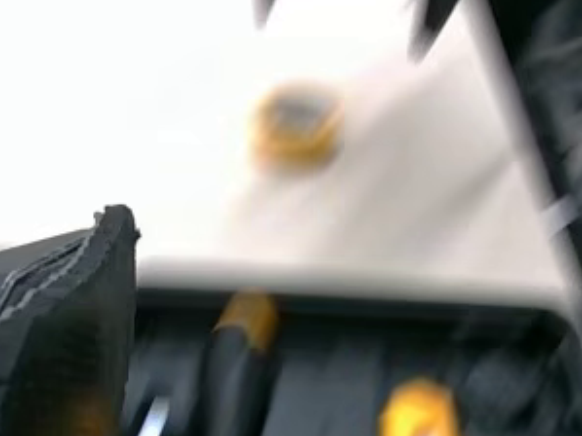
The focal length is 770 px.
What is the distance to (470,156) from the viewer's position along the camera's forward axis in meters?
0.455

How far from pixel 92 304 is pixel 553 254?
33.6cm

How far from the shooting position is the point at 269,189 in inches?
16.78

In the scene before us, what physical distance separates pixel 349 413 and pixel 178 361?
6.8cm

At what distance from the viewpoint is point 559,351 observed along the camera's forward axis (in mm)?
300

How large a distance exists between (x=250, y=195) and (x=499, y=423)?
0.652ft

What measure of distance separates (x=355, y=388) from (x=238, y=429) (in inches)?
1.86

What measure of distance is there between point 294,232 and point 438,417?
0.497 ft

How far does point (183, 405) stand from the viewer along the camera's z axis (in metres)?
0.272

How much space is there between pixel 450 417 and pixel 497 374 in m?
0.033

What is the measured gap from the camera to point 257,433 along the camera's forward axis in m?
0.265

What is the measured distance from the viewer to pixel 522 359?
11.77 inches

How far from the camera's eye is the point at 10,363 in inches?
2.41

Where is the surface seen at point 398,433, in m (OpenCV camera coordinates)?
(0.038, 0.076, 0.262)

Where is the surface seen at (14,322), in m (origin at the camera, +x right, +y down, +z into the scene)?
(-0.023, 0.009, 0.065)

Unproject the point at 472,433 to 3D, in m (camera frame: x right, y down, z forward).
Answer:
(0.066, 0.078, 0.268)

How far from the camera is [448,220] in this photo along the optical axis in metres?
0.404

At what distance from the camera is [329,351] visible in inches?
11.88
